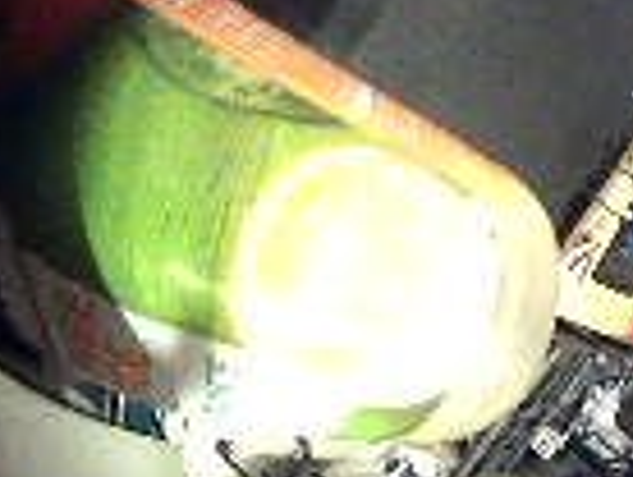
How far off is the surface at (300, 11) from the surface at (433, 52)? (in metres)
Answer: Roughly 0.148 metres.
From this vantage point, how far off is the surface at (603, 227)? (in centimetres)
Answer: Close to 58.0 centimetres.
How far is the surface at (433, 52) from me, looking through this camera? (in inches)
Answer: Its depth is about 13.3 inches.
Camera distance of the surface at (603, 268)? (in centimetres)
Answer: 64.2 centimetres from the camera.
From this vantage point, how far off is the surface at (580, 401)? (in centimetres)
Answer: That's 95.3 centimetres.
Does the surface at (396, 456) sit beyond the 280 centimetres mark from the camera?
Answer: nope
